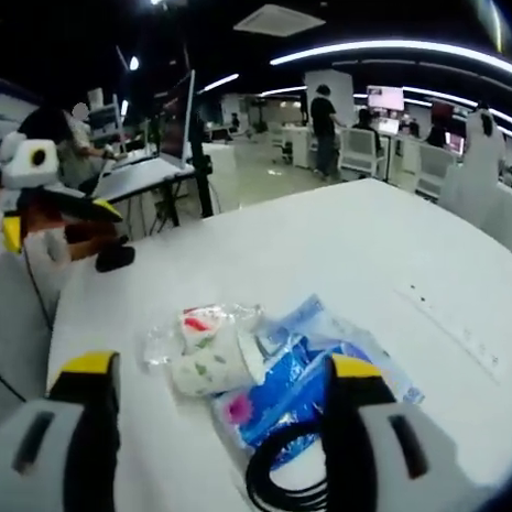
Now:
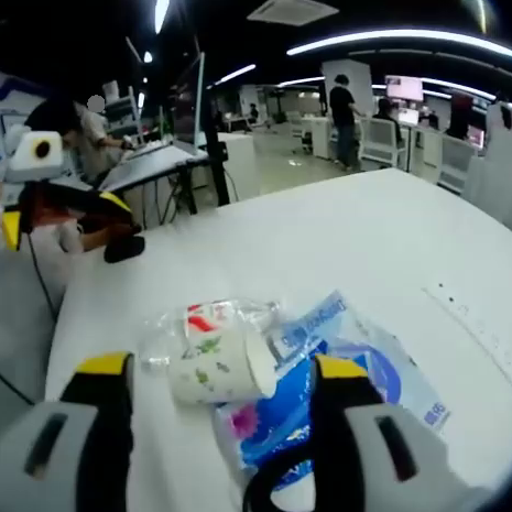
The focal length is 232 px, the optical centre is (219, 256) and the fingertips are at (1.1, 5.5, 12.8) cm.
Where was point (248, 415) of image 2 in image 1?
[242, 403]
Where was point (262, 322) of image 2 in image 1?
[249, 322]
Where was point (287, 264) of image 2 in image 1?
[269, 272]
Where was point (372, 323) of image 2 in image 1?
[347, 321]
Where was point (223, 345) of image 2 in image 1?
[218, 341]
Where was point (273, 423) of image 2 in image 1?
[265, 409]
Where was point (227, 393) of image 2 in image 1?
[224, 383]
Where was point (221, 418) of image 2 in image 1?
[219, 407]
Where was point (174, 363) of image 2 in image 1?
[174, 359]
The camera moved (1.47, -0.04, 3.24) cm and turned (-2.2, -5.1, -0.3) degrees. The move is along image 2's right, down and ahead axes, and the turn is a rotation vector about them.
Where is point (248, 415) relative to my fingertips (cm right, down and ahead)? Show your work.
Same point in image 1: (242, 403)
Lens distortion: too large to triangulate
Depth ≈ 17.4 cm
Right of the camera ≈ 2.7 cm
Down from the camera ≈ 14.5 cm
Offset = (right, down, depth) - fingertips = (2.7, 14.5, 17.4) - (1.1, 5.5, 12.8) = (1.6, 9.0, 4.6) cm
Between the fingers? no
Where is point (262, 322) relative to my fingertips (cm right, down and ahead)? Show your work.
Same point in image 1: (249, 322)
Lens distortion: small
Without the rotation = (249, 322) rotated by (2.2, 5.1, 0.3) degrees = (270, 314)
Shift in x = 270 - 262 = 8 px, too small to triangulate
Depth ≈ 24.6 cm
Right of the camera ≈ 4.8 cm
Down from the camera ≈ 7.2 cm
Offset = (right, down, depth) - fingertips = (4.8, 7.2, 24.6) - (1.1, 5.5, 12.8) = (3.7, 1.7, 11.8) cm
Between the fingers? no
